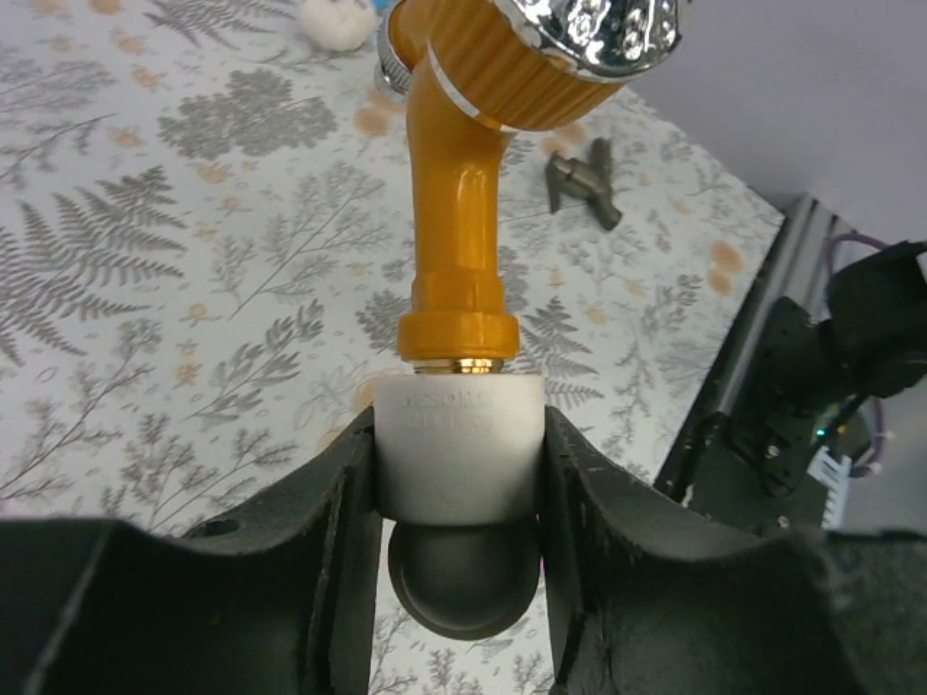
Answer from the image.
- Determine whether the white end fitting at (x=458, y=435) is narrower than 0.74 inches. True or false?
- False.
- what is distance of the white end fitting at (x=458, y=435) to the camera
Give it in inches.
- Approximately 4.4 inches.
